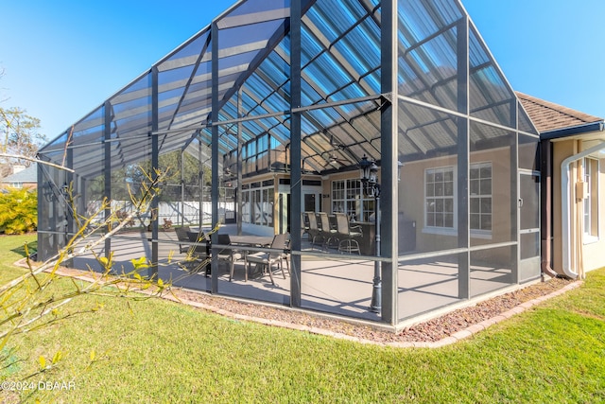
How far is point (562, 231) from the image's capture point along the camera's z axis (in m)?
6.15

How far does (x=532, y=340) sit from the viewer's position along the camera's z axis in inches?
140

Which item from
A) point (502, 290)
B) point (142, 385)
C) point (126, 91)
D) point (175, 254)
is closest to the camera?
point (142, 385)

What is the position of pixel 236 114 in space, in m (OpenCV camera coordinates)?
(-1.95, -2.58, 8.70)

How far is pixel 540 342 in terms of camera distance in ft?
11.6

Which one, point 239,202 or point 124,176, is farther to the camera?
point 239,202

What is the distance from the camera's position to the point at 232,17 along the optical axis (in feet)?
16.7

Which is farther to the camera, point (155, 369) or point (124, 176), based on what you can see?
point (124, 176)

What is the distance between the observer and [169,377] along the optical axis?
285 centimetres

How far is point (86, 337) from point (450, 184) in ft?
18.3

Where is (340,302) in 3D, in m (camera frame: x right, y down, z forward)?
(0.62, 1.62, 4.74)

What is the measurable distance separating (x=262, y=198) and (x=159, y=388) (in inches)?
407

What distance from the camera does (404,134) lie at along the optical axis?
13.4 ft

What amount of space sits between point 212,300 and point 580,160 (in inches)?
327

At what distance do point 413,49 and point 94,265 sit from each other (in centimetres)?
874

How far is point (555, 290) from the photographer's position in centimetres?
546

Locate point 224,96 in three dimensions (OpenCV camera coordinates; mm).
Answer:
(-1851, -2491, 6961)

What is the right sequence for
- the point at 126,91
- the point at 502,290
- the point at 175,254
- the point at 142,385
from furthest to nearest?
the point at 175,254, the point at 126,91, the point at 502,290, the point at 142,385

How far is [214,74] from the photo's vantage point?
5.11m

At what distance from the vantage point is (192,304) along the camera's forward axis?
15.5ft

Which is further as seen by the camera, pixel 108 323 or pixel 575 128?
pixel 575 128

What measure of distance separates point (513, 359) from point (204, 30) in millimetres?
6551

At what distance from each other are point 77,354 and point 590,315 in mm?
6887
